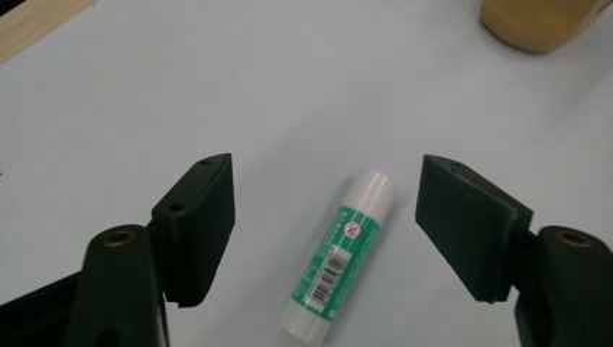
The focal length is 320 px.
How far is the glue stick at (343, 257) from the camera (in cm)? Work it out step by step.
True size: about 2.3 cm
Opposite edges: (320, 246), (358, 265)
Apparent size = sqrt((358 - 320)^2 + (265 - 246)^2) = 42 px
Depth = focal length * true size / apparent size = 320 * 2.3 / 42 = 17.5 cm
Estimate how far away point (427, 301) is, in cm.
17.4
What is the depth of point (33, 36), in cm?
30.6
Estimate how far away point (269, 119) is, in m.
0.225
